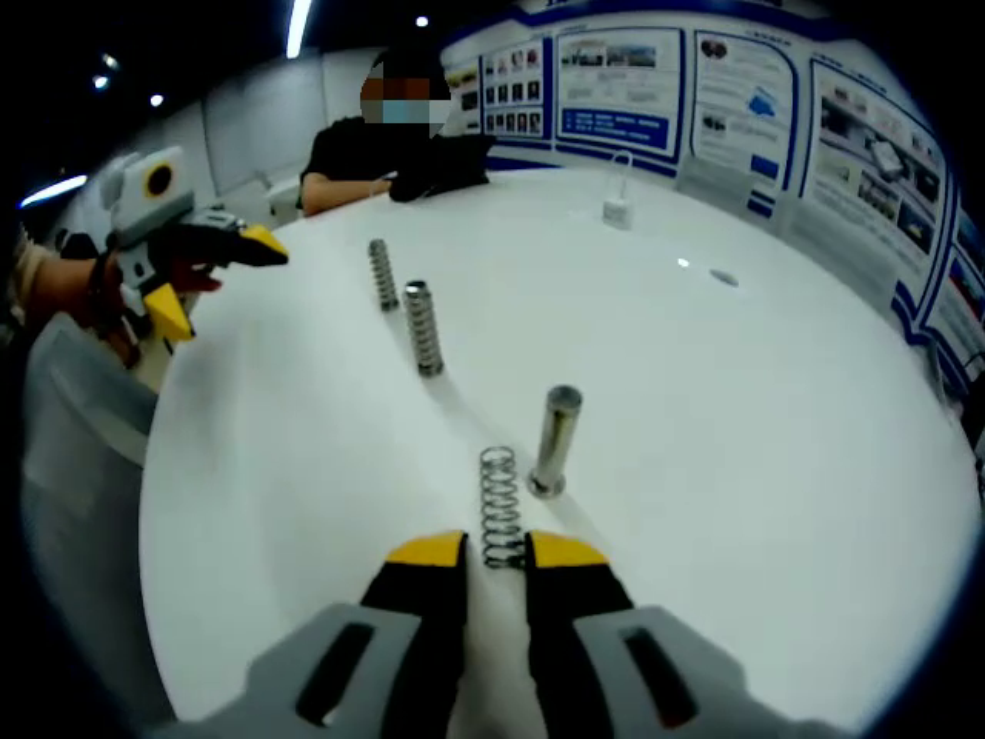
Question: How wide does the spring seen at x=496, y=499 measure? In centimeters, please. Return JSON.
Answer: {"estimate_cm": 1.6}

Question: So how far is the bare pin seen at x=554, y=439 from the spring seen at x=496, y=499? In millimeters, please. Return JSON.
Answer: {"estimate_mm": 45}

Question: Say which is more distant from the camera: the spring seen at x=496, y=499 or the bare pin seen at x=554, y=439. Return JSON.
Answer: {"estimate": "spring"}

